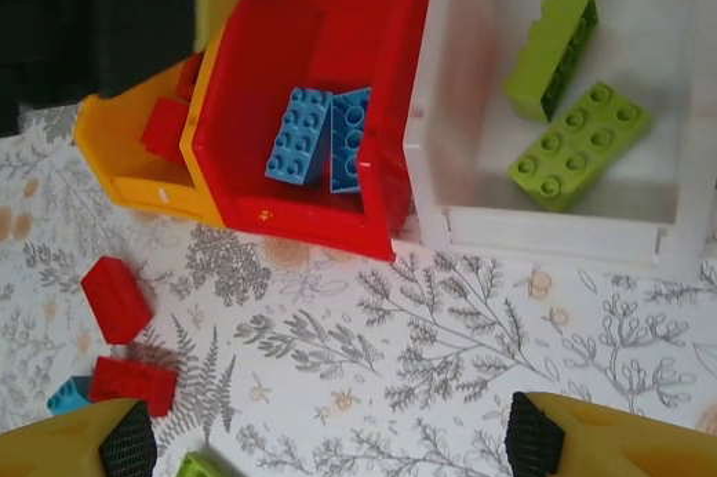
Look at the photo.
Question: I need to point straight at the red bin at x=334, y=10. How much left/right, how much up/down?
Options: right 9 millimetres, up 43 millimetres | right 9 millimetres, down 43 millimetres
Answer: right 9 millimetres, up 43 millimetres

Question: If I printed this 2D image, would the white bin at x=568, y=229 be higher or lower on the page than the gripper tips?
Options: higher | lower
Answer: higher

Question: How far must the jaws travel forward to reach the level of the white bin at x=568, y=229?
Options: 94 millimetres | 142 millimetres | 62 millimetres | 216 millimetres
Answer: 142 millimetres

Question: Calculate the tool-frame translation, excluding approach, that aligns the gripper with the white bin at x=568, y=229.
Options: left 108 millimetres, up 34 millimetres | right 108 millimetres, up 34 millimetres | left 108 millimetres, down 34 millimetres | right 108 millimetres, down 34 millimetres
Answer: right 108 millimetres, down 34 millimetres

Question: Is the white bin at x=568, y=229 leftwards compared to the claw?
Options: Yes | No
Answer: No

